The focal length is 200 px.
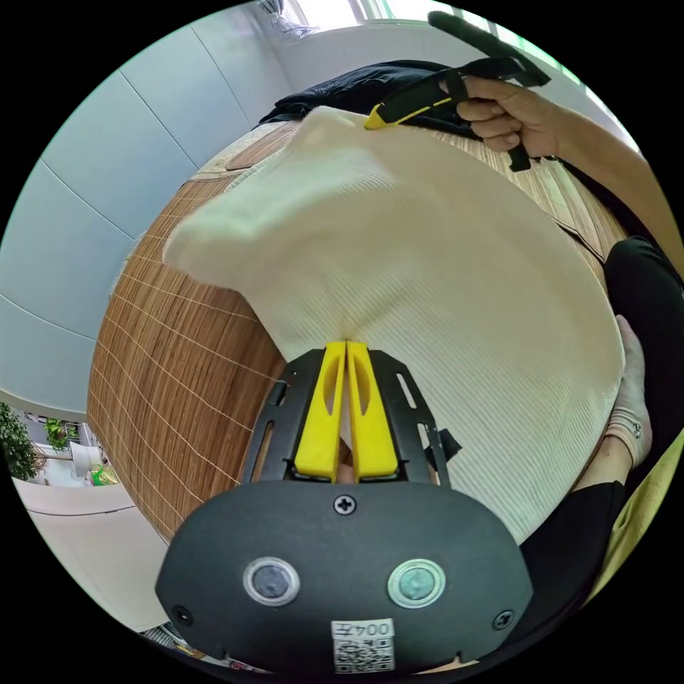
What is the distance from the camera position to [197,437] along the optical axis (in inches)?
11.28

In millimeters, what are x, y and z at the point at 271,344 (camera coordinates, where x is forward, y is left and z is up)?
(311, 122, 7)

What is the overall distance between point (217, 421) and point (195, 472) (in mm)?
124

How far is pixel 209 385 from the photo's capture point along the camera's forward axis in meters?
0.309

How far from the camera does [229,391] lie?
0.986 ft

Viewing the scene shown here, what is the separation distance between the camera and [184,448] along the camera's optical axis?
28.4cm

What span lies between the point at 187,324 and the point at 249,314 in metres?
0.177

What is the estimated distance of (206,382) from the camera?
0.312 meters

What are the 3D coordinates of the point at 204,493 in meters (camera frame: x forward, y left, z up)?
(0.256, 0.261, -0.265)

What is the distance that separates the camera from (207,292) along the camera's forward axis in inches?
14.49

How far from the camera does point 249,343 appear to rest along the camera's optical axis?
31.8 centimetres

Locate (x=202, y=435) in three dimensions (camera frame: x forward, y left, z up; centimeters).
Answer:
(28.7, 25.8, -15.5)

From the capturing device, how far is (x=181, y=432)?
0.294 m

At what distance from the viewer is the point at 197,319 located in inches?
13.92
